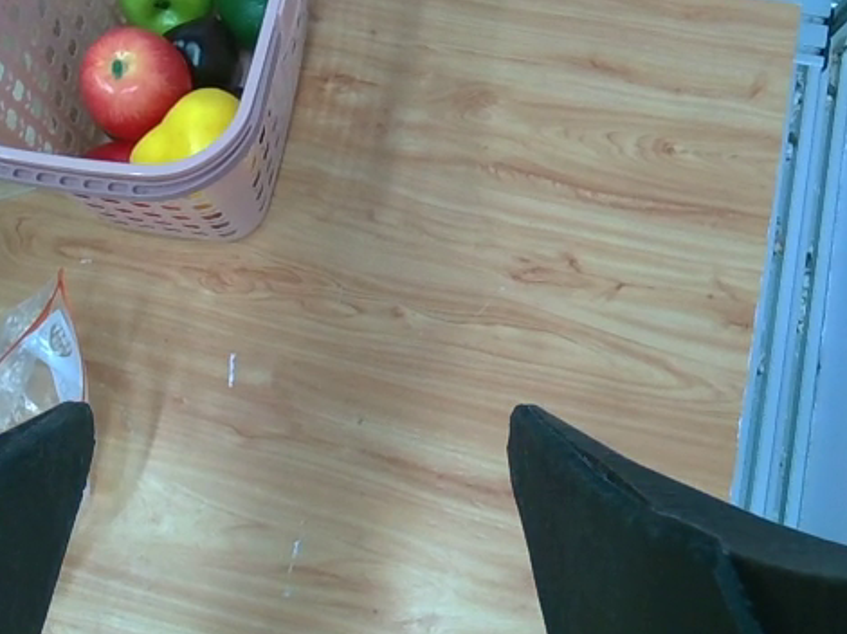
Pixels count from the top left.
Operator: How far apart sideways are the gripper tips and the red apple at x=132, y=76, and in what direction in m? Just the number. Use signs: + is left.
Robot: +0.131
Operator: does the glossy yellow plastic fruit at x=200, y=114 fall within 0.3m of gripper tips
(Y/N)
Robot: N
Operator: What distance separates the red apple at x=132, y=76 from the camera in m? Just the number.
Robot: 0.484
